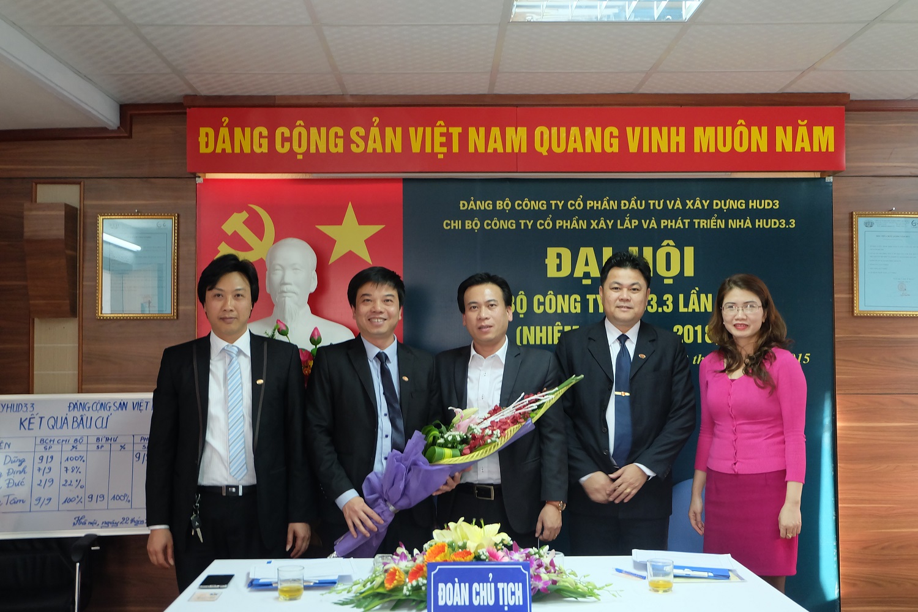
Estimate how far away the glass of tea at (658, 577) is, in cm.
249.8
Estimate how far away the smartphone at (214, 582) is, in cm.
260.6
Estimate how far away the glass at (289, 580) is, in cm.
235.3
